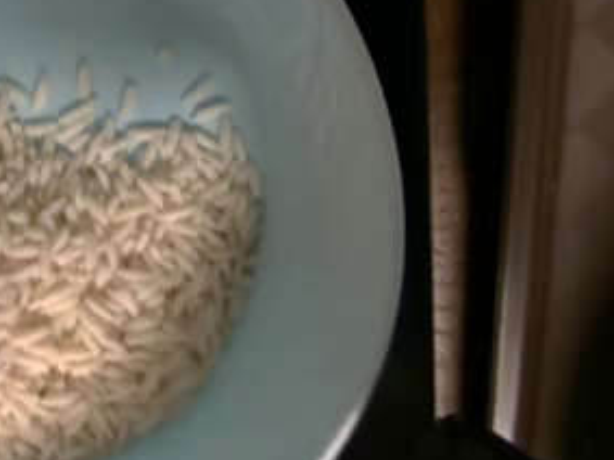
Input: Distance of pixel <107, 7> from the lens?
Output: The camera is 11.2 centimetres from pixel <107, 7>.
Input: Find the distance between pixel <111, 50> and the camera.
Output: It's 11.3 centimetres away.
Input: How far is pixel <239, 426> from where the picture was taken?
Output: Estimated at 11.1 centimetres.
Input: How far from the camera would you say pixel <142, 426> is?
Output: About 11.9 centimetres.
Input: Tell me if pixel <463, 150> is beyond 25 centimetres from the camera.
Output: No.
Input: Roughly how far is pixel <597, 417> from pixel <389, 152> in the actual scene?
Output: Best guess: 10.1 centimetres.
